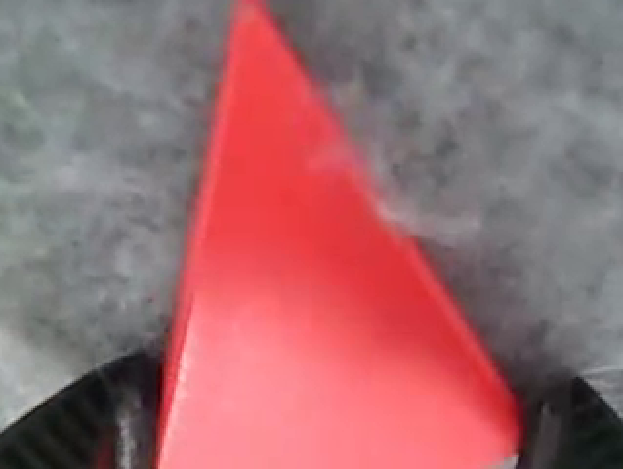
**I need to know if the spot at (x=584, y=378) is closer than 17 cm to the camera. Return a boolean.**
True

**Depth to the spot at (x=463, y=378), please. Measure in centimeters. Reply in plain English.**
In camera coordinates, the spot at (x=463, y=378) has a depth of 11.0 cm.

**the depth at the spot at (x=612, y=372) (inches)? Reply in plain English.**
The range from the camera to the spot at (x=612, y=372) is 4.5 in.

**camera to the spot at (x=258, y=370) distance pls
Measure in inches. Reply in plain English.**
The z-distance from the camera to the spot at (x=258, y=370) is 4.2 in.

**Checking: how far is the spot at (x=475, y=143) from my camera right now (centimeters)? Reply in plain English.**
The distance between the lens and the spot at (x=475, y=143) is 10.0 cm.

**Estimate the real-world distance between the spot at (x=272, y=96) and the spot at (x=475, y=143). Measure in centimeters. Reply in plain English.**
A string stretched from the spot at (x=272, y=96) to the spot at (x=475, y=143) would measure 2.3 cm.

